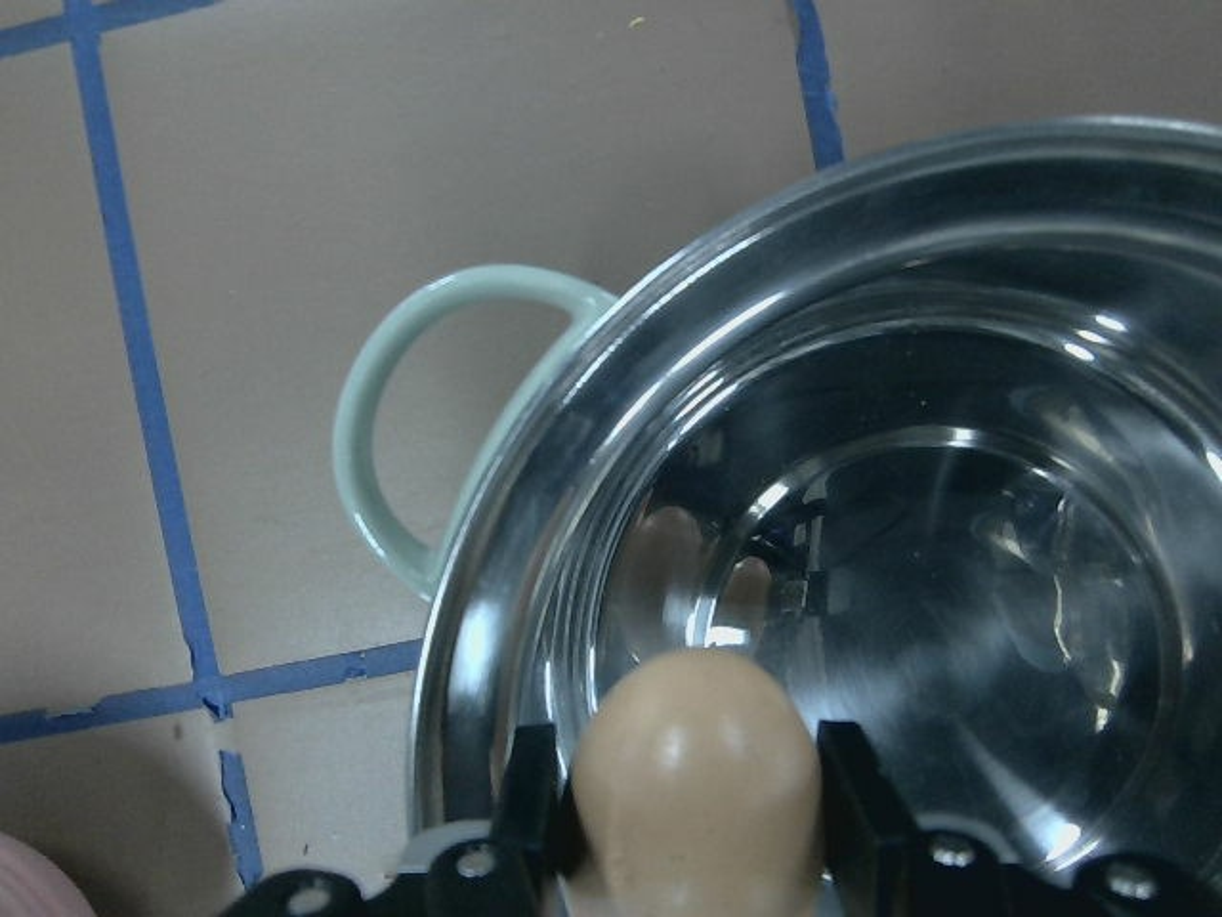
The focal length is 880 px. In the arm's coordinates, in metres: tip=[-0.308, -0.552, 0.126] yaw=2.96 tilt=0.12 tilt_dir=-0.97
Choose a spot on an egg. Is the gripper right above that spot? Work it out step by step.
Egg: at (697, 782)
Where the gripper would land: (684, 778)
Offset right in the picture ≈ 0.002 m
Offset up in the picture ≈ 0.010 m
Picture right, in the arm's axes = (cos(yaw), sin(yaw)) = (cos(2.96), sin(2.96)) = (-0.984, 0.181)
Picture up, in the arm's axes = (-sin(yaw), cos(yaw)) = (-0.181, -0.984)
Move = offset right × picture right + offset up × picture up = 0.002 × (-0.984, 0.181) + 0.010 × (-0.181, -0.984) = (-0.004, -0.009) m
Target = tip + move = (-0.308, -0.552) + (-0.004, -0.009) = (-0.312, -0.561) m
Distance to move = √((-0.004)² + (-0.009)²) = 0.010 m
Lined up (within 0.02 m)? 0.010 < 0.02, so yes
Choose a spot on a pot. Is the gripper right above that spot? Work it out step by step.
Pot: at (888, 447)
Where the gripper would land: (684, 778)
Offset right in the picture ≈ 0.054 m
Offset up in the picture ≈ 0.059 m
Picture right, in the arm's axes = (cos(yaw), sin(yaw)) = (cos(2.96), sin(2.96)) = (-0.984, 0.181)
Picture up, in the arm's axes = (-sin(yaw), cos(yaw)) = (-0.181, -0.984)
Move = offset right × picture right + offset up × picture up = 0.054 × (-0.984, 0.181) + 0.059 × (-0.181, -0.984) = (-0.064, -0.048) m
Target = tip + move = (-0.308, -0.552) + (-0.064, -0.048) = (-0.372, -0.600) m
Distance to move = √((-0.064)² + (-0.048)²) = 0.080 m
Lined up (within 0.02 m)? 0.080 ≥ 0.02, so no
